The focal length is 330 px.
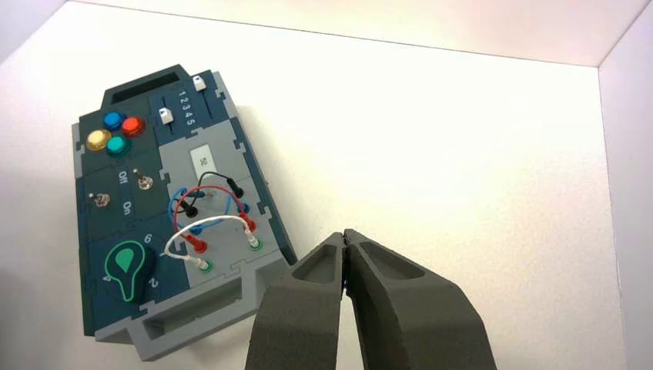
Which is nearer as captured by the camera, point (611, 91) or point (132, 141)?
point (132, 141)

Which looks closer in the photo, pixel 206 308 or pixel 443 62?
pixel 206 308

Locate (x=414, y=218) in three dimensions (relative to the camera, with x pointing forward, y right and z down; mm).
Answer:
(437, 119, 47)

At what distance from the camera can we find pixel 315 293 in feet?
0.26

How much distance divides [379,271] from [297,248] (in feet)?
1.14

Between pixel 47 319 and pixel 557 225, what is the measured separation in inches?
26.06

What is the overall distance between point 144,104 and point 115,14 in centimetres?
43.5

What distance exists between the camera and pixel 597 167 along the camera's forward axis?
449mm

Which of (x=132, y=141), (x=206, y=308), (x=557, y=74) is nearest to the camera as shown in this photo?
(x=206, y=308)

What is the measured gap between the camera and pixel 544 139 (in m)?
0.48

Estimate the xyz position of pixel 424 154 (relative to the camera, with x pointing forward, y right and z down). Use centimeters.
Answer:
(48.4, 14.7, -4.2)

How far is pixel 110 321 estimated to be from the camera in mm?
320

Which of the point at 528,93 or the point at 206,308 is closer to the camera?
the point at 206,308

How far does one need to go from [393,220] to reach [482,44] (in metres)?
0.36

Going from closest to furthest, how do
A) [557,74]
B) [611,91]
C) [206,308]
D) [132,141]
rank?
[206,308] → [132,141] → [611,91] → [557,74]

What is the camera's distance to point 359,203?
45.6 cm

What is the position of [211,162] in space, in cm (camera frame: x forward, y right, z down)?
(40.4, -14.0, -2.6)

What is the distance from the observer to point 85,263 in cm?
35.3

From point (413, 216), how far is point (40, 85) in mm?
741

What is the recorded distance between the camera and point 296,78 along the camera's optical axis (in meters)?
0.58

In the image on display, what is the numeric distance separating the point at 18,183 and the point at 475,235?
696 mm

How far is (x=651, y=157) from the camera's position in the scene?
1.213 feet

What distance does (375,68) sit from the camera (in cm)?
57.8
